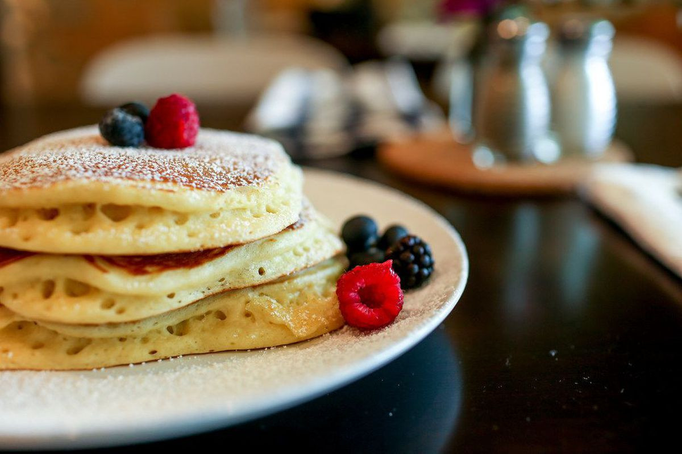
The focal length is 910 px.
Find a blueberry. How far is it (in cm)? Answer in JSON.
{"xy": [122, 128], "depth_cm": 34.5}
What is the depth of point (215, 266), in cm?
31.7
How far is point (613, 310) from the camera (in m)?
0.358
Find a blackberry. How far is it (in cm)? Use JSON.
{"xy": [411, 260], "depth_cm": 34.3}
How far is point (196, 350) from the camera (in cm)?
31.7
